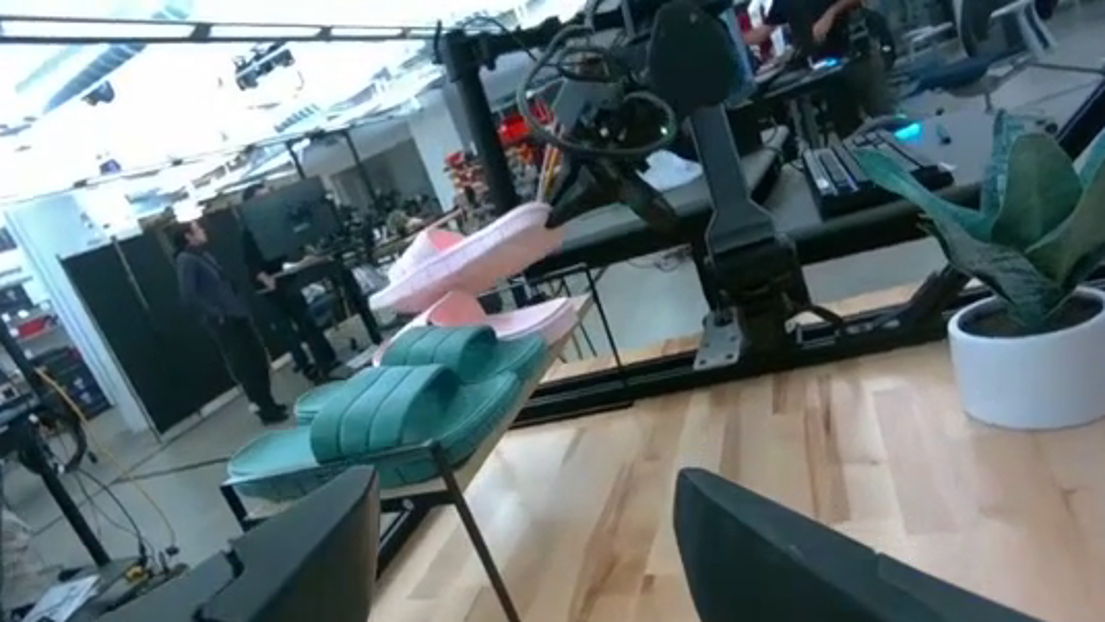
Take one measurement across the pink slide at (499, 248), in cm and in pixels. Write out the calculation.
True span ~ 17.4 cm
Edges: (391, 279), (560, 231)
Apparent span = sqrt((560 - 391)**2 + (279 - 231)**2) = 176 px
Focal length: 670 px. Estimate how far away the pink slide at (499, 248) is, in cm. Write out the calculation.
Distance from the camera = focal length * true span / apparent span = 670 * 17.4 / 176 = 66.2 cm
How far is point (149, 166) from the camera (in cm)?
464.7
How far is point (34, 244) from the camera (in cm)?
444.4
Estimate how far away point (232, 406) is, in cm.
516.0
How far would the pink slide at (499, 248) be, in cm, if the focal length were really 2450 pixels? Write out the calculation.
Distance from the camera = focal length * true span / apparent span = 2450 * 17.4 / 176 = 242.2 cm
